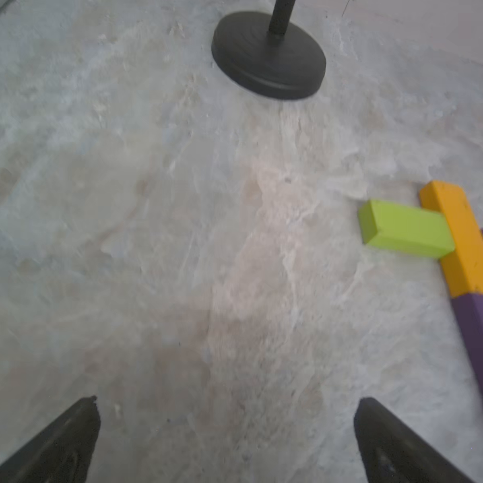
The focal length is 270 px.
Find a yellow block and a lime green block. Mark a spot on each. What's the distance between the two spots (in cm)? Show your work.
Yellow block: at (469, 267), depth ~ 18.2 cm
Lime green block: at (396, 227), depth ~ 18.7 cm
Offset in the image plane ~ 5.3 cm
Depth offset = 18.7 - 18.2 = 0.5 cm
Straight-line distance = sqrt(offset in the image plane**2 + depth offset**2) = sqrt(5.3**2 + 0.5**2) = 5.3 cm
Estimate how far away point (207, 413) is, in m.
0.13
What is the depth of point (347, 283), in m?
0.17
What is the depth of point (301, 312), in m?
0.16
